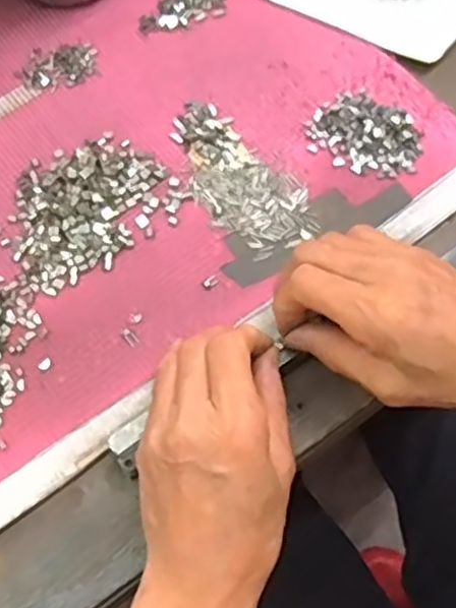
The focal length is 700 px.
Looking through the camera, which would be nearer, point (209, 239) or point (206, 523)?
point (206, 523)

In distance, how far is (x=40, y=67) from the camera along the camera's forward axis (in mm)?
468

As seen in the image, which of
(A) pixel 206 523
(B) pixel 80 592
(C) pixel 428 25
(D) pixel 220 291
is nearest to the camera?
(A) pixel 206 523

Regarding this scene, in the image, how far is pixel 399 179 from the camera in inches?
17.32

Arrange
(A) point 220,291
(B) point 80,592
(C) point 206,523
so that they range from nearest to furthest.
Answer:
1. (C) point 206,523
2. (B) point 80,592
3. (A) point 220,291

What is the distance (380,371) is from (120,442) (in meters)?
0.14

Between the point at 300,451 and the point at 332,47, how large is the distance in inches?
10.86

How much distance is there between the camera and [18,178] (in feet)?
1.43

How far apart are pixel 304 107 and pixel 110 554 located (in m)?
0.30

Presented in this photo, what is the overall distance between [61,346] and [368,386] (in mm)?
171

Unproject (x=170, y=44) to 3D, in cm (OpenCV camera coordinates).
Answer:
(-4.0, -18.1, 47.9)

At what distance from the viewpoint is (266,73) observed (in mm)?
471

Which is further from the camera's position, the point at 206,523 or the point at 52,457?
the point at 52,457

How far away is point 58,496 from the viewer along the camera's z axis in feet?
1.24

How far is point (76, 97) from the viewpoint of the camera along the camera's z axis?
46.0 centimetres

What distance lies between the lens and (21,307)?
1.321 feet

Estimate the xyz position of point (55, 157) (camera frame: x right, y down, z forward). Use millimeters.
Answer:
(-110, -94, 440)

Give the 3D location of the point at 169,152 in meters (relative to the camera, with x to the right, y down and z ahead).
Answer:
(-0.038, -0.097, 0.445)

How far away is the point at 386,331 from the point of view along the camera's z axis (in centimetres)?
31.4

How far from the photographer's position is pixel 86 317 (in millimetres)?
403

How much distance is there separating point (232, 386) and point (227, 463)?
34 millimetres

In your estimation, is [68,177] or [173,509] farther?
[68,177]
